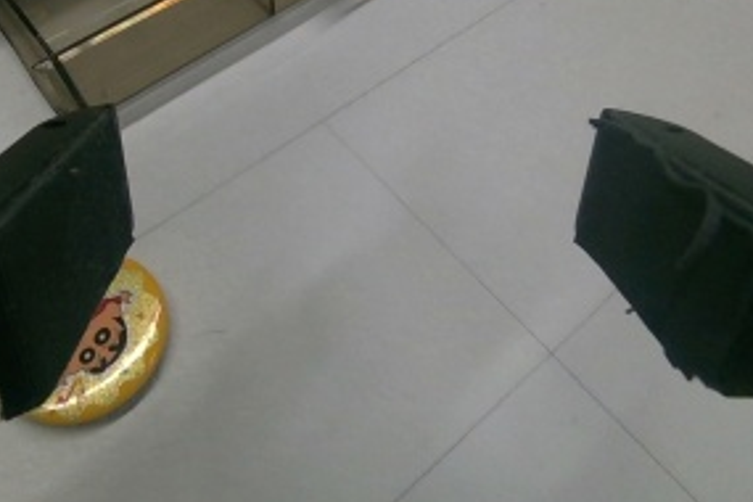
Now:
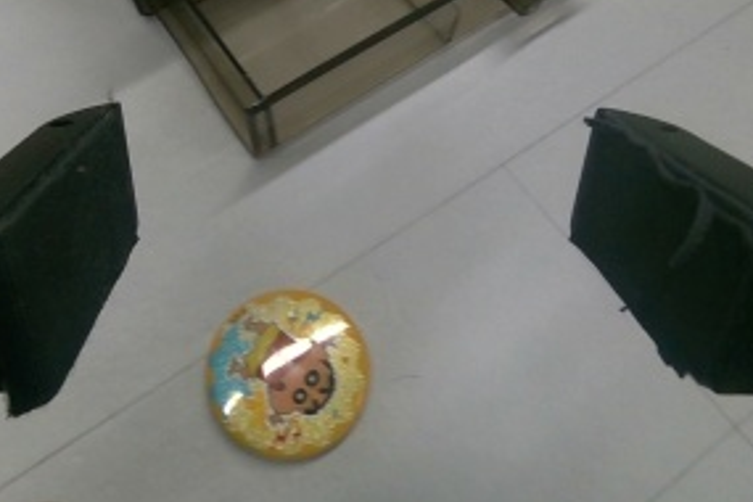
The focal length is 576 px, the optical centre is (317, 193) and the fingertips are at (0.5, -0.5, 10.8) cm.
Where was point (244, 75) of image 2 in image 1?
[37, 35]
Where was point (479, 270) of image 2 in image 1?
[293, 221]
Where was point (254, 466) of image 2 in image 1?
[37, 437]
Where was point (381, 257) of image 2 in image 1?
[193, 216]
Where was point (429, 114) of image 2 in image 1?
[252, 79]
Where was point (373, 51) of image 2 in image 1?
[181, 3]
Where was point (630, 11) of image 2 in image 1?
out of view
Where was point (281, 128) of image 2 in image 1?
[85, 90]
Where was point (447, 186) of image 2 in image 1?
[266, 144]
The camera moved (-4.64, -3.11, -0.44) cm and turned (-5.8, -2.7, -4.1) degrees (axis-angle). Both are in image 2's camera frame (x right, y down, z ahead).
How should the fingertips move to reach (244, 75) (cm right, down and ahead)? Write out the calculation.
Same point in image 1: (37, 35)
Lens distortion: small
Without the rotation = (37, 35) rotated by (5.8, 2.7, 4.1) degrees = (75, -45)
Parallax in x = 75 - 244 = -169 px
Pixels from centre = 75 - 317 = -242 px
Depth = (focal length × move right - pixels from centre × move ahead) / parallax = (576 × (-4.64) - (-242) × (-0.44)) / (-169) = (-2672.64 - 106.48) / (-169) = -2779.12 / (-169) = 16.4 cm
Right of the camera = (x - centre x) × depth / focal length = (244 - 317) × 16.4 / 576 = -2.1 cm
Down from the camera = (y - centre y) × depth / focal length = (75 - 193) × 16.4 / 576 = -3.4 cm
Offset = (right, down, depth) - fingertips = (-2.1, -3.4, 16.4) - (0.5, -0.5, 10.8) = (-2.6, -2.9, 5.6) cm
Is that point where the fingertips would close? no
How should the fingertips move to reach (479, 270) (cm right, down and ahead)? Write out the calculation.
Same point in image 1: (293, 221)
Lens distortion: small
Without the rotation = (293, 221) rotated by (5.8, 2.7, 4.1) degrees = (320, 162)
Parallax in x = 320 - 479 = -159 px
Pixels from centre = 320 - 317 = 3 px
Depth = (focal length × move right - pixels from centre × move ahead) / parallax = (576 × (-4.64) - 3 × (-0.44)) / (-159) = (-2672.64 - (-1.32)) / (-159) = -2671.32 / (-159) = 16.8 cm
Right of the camera = (x - centre x) × depth / focal length = (479 - 317) × 16.8 / 576 = 4.7 cm
Down from the camera = (y - centre y) × depth / focal length = (270 - 193) × 16.8 / 576 = 2.2 cm
Offset = (right, down, depth) - fingertips = (4.7, 2.2, 16.8) - (0.5, -0.5, 10.8) = (4.2, 2.7, 6.0) cm
Is that point where the fingertips would close? no
